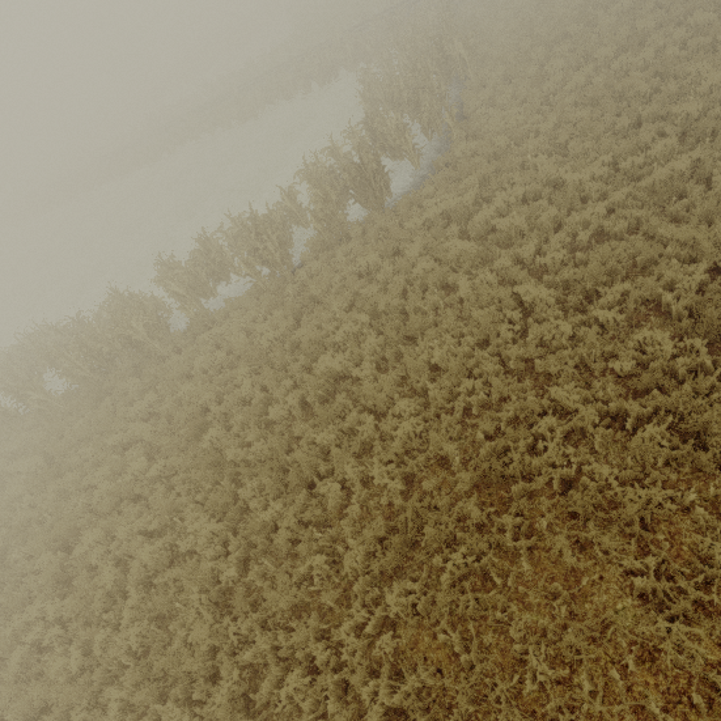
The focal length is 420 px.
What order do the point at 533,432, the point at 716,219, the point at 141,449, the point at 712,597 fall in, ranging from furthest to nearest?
the point at 141,449 > the point at 716,219 > the point at 533,432 > the point at 712,597

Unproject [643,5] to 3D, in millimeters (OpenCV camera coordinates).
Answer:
(9641, -12041, 14150)

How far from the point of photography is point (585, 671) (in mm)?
4905

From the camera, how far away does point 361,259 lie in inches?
488

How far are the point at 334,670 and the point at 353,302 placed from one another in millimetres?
8604

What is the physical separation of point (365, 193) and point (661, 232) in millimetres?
9023

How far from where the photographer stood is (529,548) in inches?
244

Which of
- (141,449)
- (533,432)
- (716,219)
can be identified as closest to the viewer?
(533,432)

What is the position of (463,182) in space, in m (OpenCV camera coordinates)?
(3.08, -5.23, 12.37)

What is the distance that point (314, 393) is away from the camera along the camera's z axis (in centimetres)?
1000

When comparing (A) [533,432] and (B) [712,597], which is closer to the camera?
(B) [712,597]

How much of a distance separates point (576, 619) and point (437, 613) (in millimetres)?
1917

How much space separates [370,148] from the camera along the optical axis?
16.5 metres

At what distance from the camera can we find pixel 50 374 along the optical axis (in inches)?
761

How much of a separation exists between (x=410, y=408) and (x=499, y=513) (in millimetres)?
2665

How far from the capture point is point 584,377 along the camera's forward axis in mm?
7432

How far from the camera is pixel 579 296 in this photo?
8.36 metres

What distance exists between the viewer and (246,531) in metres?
8.20

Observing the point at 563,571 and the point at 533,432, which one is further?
the point at 533,432

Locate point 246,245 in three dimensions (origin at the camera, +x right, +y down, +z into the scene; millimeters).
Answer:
(-3793, -3861, 14482)

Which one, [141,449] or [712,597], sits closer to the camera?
[712,597]

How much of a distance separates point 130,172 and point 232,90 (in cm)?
1361
